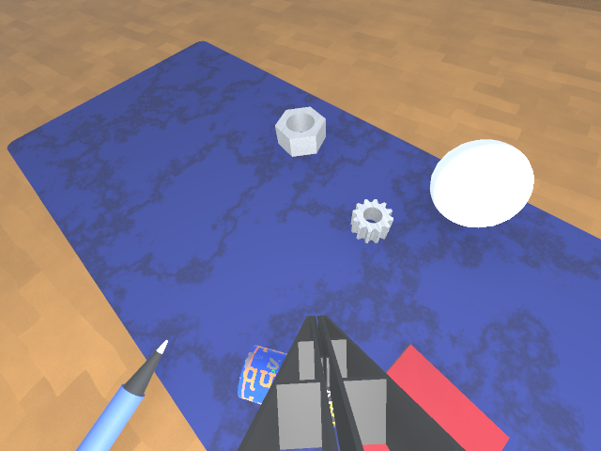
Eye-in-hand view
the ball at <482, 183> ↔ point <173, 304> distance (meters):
0.206
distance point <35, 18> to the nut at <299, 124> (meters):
0.539
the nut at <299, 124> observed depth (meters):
0.255
